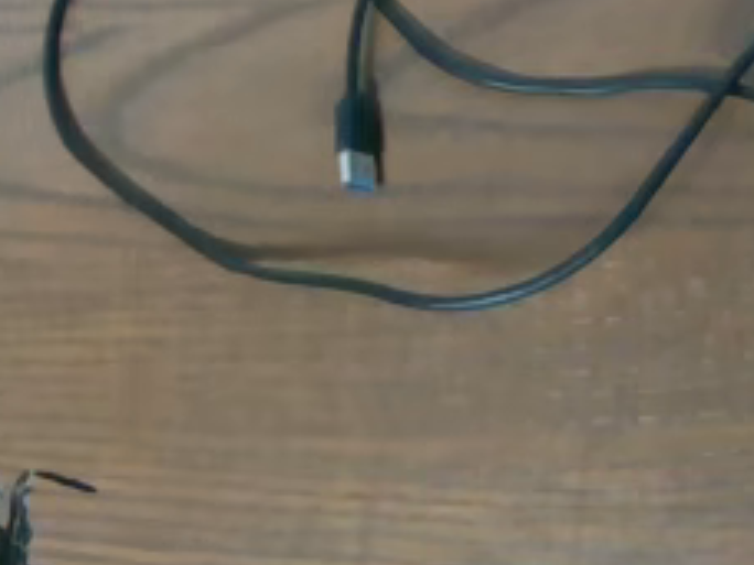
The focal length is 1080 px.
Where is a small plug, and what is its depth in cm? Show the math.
Location: (358, 120)
Opposite edges: (358, 97), (358, 189)
Size in pixels = 189 − 97 = 92 px
Actual size ≈ 3.2 cm
Distance = focal length × actual size / size in pixels = 1080 × 3.2 / 92 = 37.6 cm
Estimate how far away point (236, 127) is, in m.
0.40
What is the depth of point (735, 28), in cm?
34.6
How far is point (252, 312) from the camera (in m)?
0.37
